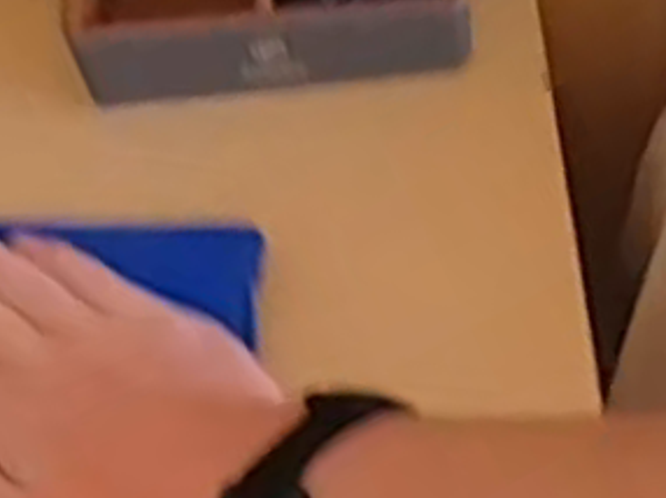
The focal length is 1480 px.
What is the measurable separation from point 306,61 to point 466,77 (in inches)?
2.49

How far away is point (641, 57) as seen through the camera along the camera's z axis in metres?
0.735

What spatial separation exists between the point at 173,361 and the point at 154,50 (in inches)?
5.44

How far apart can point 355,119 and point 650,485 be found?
28.9 centimetres

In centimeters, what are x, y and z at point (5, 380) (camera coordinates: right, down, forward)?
(-11.2, 4.5, 52.2)

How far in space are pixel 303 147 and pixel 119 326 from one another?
4.17 inches

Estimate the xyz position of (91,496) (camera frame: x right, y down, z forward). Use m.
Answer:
(-0.074, 0.076, 0.470)

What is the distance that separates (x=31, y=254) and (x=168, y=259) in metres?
0.051

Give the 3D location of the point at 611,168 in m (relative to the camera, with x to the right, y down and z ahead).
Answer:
(0.144, -0.041, 0.758)

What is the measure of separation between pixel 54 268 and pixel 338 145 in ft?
0.383

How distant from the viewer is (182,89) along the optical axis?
1.958ft

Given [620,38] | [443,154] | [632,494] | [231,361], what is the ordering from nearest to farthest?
[632,494] < [231,361] < [443,154] < [620,38]

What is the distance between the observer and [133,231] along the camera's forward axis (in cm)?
55.6

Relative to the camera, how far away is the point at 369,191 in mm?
569

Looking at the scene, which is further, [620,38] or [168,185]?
[620,38]

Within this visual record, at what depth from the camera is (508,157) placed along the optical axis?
560mm

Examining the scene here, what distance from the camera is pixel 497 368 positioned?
0.535 metres

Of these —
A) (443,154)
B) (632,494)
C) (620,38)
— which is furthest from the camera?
(620,38)

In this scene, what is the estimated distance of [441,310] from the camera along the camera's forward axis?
1.801ft

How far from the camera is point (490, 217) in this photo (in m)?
0.553

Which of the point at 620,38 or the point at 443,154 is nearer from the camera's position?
the point at 443,154

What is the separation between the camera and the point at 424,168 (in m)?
0.564
